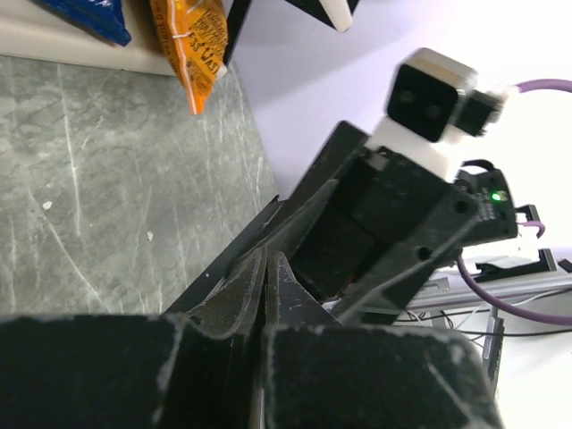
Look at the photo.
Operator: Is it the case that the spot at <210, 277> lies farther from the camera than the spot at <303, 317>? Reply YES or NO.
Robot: YES
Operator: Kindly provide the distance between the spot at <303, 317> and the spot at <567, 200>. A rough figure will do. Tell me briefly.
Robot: It's about 82 centimeters.
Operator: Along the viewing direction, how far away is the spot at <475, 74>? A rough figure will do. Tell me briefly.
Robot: 19 centimeters or so.
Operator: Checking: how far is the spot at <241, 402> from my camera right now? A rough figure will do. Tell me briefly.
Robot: About 7 centimeters.
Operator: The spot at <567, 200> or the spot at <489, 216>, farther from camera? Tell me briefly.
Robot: The spot at <567, 200>, I'd say.
